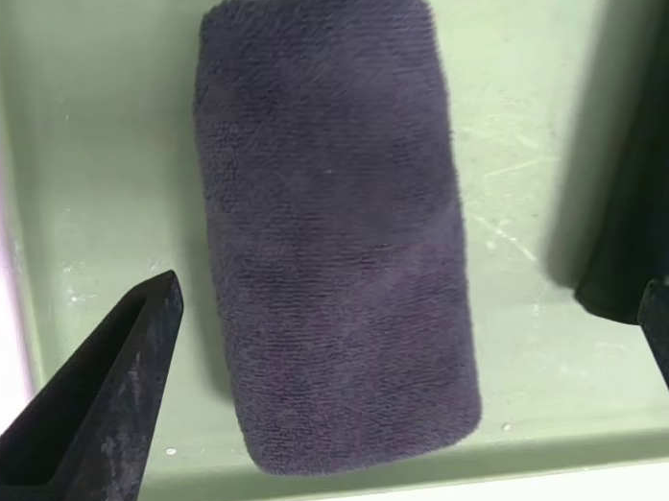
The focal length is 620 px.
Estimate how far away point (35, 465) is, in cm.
7.7
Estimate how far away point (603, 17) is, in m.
0.188
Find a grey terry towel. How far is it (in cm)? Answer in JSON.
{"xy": [321, 95], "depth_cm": 13.8}
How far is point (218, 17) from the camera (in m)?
0.141
